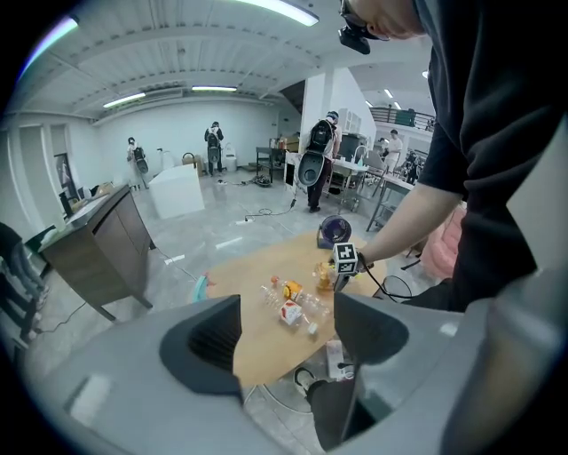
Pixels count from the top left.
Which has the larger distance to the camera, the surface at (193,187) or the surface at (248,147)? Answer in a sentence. That would be the surface at (248,147).
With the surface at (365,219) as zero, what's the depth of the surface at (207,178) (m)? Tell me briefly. Just about 1.48 m.
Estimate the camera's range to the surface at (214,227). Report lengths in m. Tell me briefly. Roughly 1.55 m.
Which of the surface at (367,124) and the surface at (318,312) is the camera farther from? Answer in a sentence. The surface at (367,124) is further.
